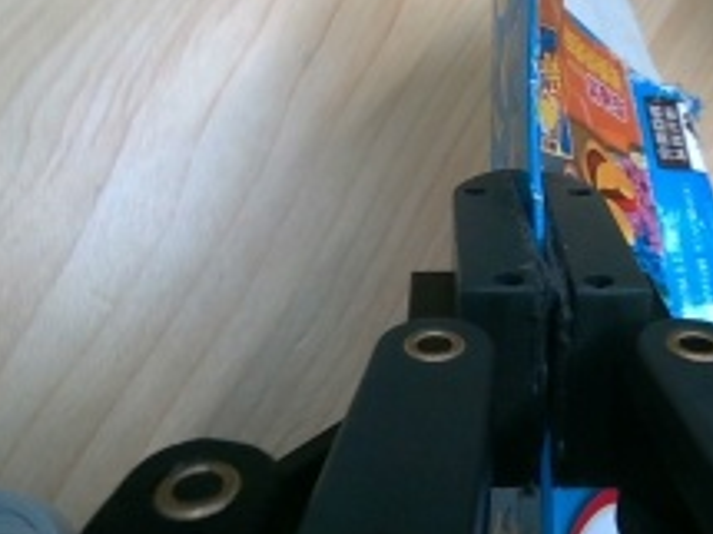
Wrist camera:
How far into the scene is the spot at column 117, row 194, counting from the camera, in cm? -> About 17.2 cm
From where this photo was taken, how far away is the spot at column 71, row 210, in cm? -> About 16.9 cm
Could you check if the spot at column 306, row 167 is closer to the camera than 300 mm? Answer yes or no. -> Yes
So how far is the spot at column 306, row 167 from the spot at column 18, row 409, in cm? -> About 7.9 cm
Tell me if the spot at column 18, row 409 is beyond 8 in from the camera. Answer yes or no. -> No
